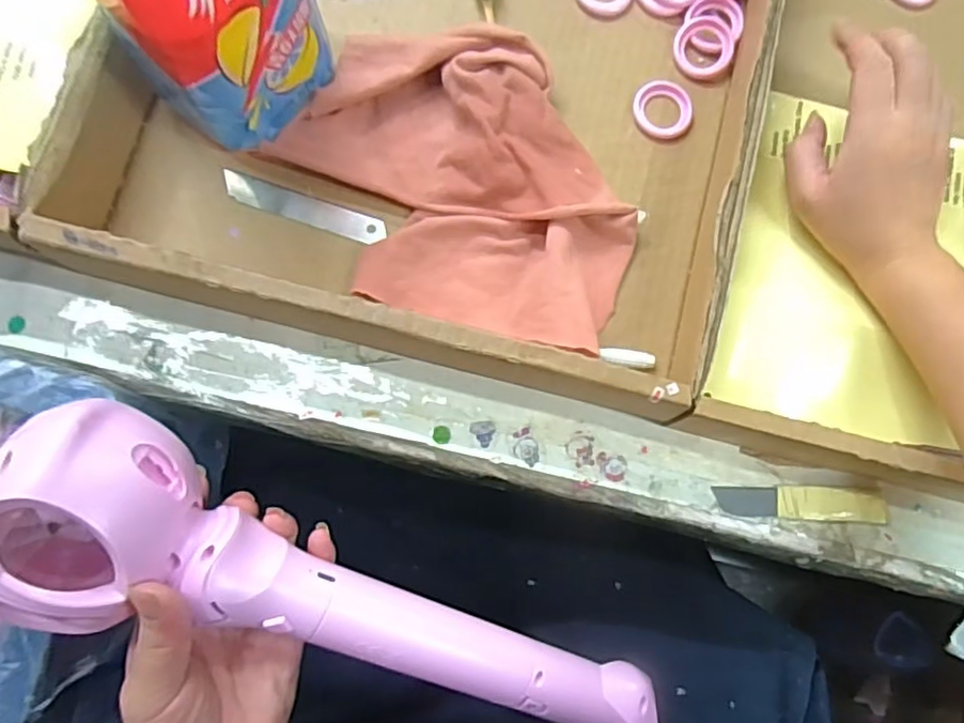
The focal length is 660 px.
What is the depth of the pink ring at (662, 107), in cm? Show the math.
Edge pixels: (662, 79), (662, 142)
True size ≈ 4.0 cm
Size in pixels = 142 - 79 = 63 px
Depth = focal length · true size / size in pixels = 660 · 4.0 / 63 = 41.9 cm
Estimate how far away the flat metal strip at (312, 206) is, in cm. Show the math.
Edge pixels: (224, 182), (386, 237)
True size ≈ 10.0 cm
Size in pixels = √((386 - 224)² + (237 - 182)²) = 171 px
Depth = focal length · true size / size in pixels = 660 · 10.0 / 171 = 38.6 cm
